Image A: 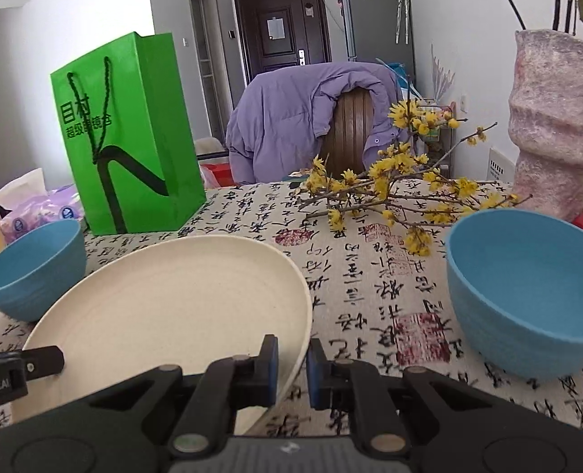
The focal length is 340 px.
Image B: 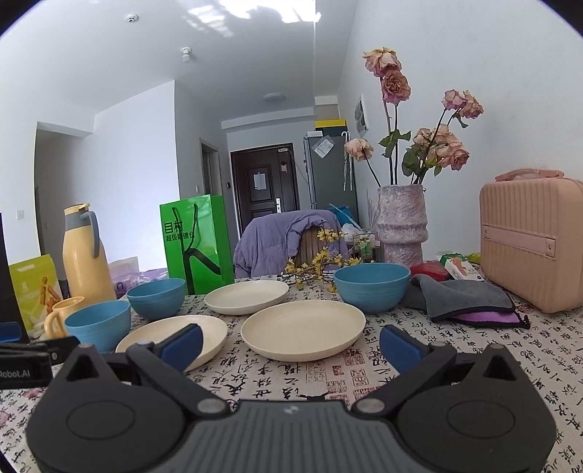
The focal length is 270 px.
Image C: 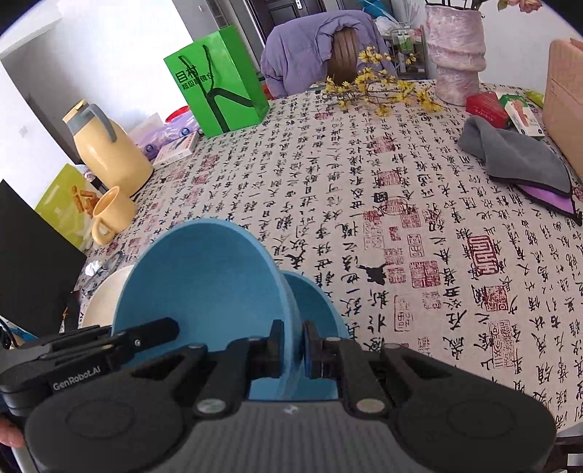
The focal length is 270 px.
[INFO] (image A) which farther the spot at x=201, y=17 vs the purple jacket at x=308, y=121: the spot at x=201, y=17
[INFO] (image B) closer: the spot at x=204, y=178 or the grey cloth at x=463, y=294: the grey cloth at x=463, y=294
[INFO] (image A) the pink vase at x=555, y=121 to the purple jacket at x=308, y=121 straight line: 0.790m
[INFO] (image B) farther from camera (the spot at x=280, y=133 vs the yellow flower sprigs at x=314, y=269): the spot at x=280, y=133
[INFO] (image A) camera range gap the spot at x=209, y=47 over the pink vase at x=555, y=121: 3.128m
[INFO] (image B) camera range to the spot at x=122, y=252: 2.931m
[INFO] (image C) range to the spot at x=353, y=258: 0.330m
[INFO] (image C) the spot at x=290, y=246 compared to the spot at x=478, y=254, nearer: the spot at x=478, y=254
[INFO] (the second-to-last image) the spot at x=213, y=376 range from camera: 0.339m
